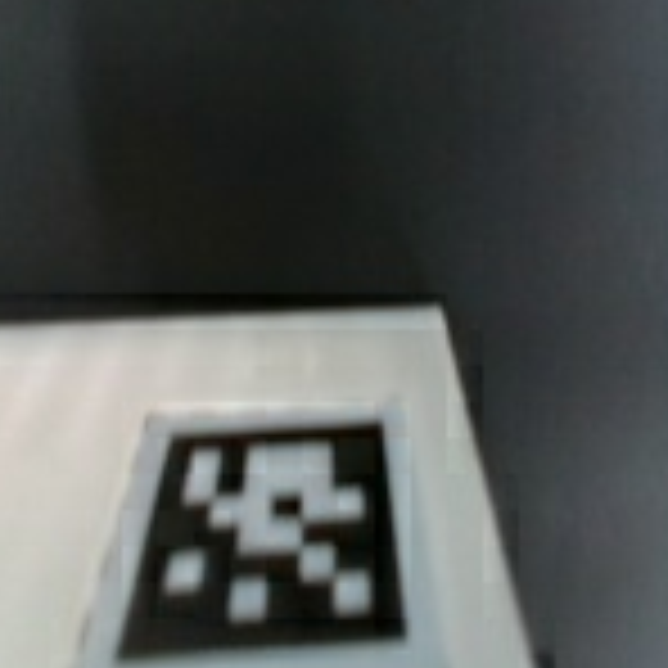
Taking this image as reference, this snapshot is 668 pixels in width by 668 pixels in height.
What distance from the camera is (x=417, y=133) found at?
7.8 cm

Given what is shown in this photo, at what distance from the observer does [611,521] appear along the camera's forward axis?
0.287ft

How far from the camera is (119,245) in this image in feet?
0.266

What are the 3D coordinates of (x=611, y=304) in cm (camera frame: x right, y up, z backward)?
(3.2, 0.2, -8.2)

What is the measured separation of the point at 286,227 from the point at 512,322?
27 mm

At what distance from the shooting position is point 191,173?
0.260 ft

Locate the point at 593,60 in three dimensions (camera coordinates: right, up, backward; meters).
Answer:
(0.028, 0.017, -0.076)

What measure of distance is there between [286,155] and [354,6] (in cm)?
1.2

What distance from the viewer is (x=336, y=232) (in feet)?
0.263

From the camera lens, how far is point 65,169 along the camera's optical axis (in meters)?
0.079

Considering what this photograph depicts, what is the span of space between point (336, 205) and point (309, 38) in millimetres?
11

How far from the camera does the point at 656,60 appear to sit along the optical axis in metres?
0.076

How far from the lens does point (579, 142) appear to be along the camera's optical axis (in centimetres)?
7.8

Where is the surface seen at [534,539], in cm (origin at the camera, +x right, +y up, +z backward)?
(2.5, -1.4, -8.8)

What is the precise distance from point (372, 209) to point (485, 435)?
0.021 m

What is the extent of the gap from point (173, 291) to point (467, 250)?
0.034 meters

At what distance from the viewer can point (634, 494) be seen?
0.087 meters

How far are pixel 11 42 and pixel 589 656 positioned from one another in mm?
80
